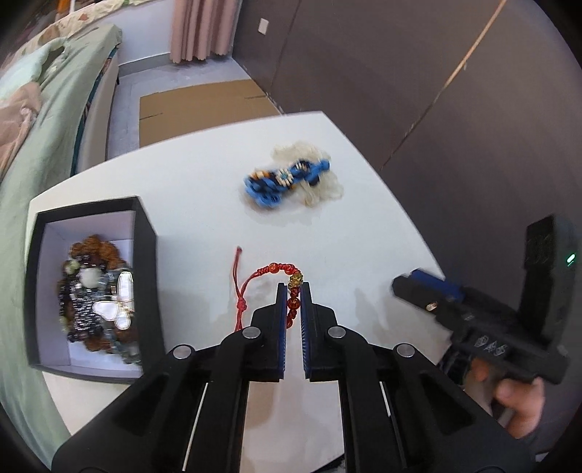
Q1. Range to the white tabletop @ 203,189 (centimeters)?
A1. approx. 20.2 cm

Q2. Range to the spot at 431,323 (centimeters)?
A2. approx. 19.8 cm

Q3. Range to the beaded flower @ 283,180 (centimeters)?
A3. approx. 18.5 cm

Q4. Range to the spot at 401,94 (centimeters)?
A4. approx. 48.6 cm

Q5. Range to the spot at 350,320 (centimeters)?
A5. approx. 18.2 cm

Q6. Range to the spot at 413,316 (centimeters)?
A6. approx. 19.8 cm

